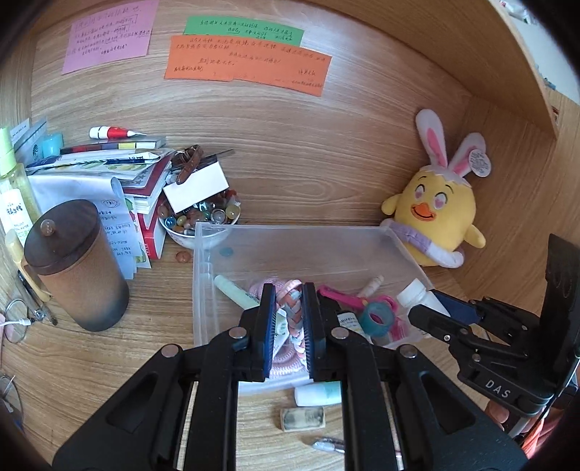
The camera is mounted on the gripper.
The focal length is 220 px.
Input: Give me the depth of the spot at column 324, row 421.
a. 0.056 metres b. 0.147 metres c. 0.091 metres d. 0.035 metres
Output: b.
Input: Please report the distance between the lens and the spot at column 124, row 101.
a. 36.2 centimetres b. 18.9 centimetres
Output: b.
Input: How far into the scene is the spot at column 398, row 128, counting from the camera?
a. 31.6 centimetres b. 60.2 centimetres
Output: a.
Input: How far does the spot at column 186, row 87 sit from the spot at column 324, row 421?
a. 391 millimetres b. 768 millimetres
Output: a.
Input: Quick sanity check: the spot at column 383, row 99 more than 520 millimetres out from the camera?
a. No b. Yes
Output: a.
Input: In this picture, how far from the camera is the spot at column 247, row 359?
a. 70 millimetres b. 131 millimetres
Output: a.
